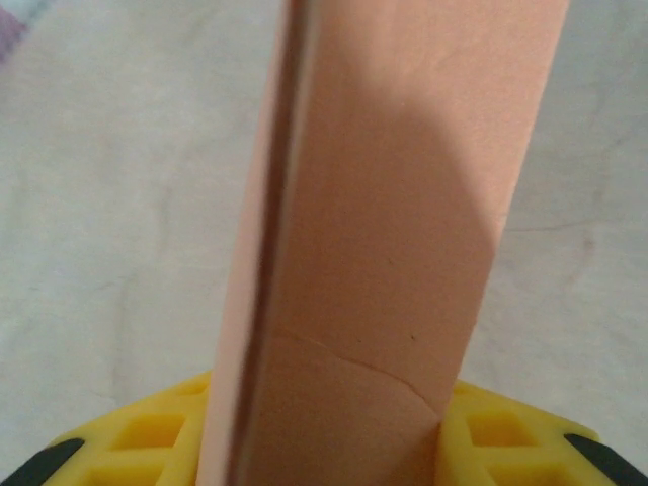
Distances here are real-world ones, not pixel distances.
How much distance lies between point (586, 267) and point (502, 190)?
136 mm

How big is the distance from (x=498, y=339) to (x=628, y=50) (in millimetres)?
153

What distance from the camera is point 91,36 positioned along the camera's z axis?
0.325 meters

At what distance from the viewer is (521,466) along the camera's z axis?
0.056m

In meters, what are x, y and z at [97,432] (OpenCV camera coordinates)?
(-0.036, 0.031, 0.065)

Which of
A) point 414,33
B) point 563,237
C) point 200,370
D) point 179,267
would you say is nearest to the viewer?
point 414,33

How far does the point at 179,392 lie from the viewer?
7.8 cm

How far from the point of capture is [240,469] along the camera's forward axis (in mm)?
61

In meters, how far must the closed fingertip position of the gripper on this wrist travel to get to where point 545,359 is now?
0.114

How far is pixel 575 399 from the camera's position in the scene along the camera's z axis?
153 mm

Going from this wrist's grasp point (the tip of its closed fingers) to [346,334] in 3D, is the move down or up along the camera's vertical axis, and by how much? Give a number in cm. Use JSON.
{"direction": "up", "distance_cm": 2.2}

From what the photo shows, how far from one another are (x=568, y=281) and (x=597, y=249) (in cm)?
1.9

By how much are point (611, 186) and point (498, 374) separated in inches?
3.78

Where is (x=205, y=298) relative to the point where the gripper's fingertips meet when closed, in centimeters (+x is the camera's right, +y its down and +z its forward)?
(-6.2, -0.6, 12.4)

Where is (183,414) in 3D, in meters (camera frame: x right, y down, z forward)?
(-0.024, 0.030, 0.070)

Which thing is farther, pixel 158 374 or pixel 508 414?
pixel 158 374

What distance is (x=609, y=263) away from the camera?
0.164 meters

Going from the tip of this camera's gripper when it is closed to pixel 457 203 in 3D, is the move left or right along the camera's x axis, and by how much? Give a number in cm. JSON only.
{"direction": "right", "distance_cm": 2.0}

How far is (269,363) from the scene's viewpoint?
58 mm

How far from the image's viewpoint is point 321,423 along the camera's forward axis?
2.42 inches

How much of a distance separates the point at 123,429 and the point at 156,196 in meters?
0.207

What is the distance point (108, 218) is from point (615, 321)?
27.7 cm

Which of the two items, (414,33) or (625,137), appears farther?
(625,137)

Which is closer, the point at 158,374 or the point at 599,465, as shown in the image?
the point at 599,465

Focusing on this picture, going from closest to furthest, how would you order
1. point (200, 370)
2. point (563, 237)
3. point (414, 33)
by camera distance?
point (414, 33) → point (563, 237) → point (200, 370)

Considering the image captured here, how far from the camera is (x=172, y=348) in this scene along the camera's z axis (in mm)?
213

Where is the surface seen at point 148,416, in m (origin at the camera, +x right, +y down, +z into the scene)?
(-0.030, 0.030, 0.068)
